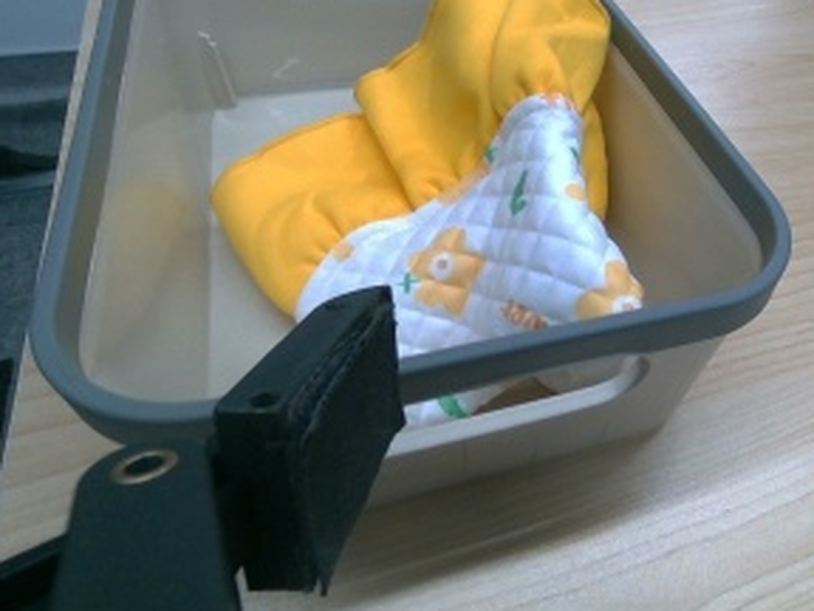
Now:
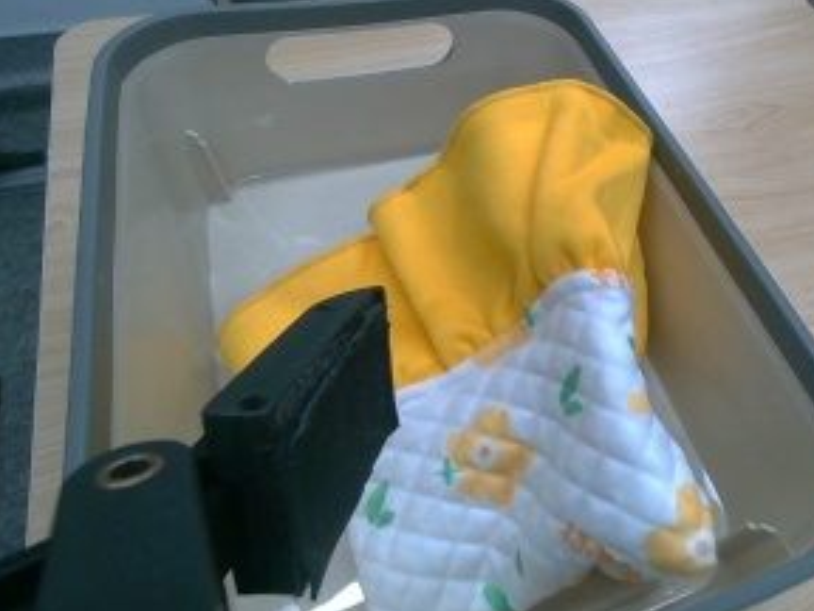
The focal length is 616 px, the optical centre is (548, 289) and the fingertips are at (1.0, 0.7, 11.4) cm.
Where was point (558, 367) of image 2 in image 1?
[509, 181]
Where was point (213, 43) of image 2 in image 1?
out of view
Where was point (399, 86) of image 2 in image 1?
[394, 10]
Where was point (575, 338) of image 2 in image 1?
[524, 151]
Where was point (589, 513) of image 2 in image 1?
[527, 287]
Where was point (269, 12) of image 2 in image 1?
out of view
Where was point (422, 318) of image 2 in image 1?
[396, 168]
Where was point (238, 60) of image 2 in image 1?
out of view
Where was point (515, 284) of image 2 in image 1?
[479, 126]
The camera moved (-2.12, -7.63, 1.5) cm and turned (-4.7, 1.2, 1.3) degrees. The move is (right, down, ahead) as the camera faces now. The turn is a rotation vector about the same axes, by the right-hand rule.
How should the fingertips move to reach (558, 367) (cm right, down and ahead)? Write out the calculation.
In image 1: (509, 181)
Lens distortion: small
Corrected for the turn = (509, 181) rotated by (4.7, -1.2, -1.3) degrees = (492, 129)
Disparity in y = 129 - 367 = -238 px
Pixels from centre = 129 - 289 = -160 px
Depth = (focal length * move down - pixels from centre * move ahead) / disparity = (616 * (-7.63) - (-160) * 1.5) / (-238) = (-4700.08 - (-240)) / (-238) = -4460.08 / (-238) = 18.7 cm
Right of the camera = (x - centre x) * depth / focal length = (558 - 548) * 18.7 / 616 = 0.3 cm
Down from the camera = (y - centre y) * depth / focal length = (367 - 289) * 18.7 / 616 = 2.4 cm
From the fingertips = (right, down, depth) - fingertips = (0.3, 2.4, 18.7) - (1.0, 0.7, 11.4) = (-0.7, 1.7, 7.3) cm
Between the fingers? no
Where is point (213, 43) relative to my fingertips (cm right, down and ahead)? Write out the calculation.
In image 1: out of view, so can't triangulate
Depth: about 25.6 cm
Right of the camera: about -14.1 cm
Down from the camera: about -10.3 cm
From the fingertips = (right, down, depth) - fingertips = (-14.1, -10.3, 25.6) - (1.0, 0.7, 11.4) = (-15.1, -11.0, 14.2) cm
Between the fingers? no
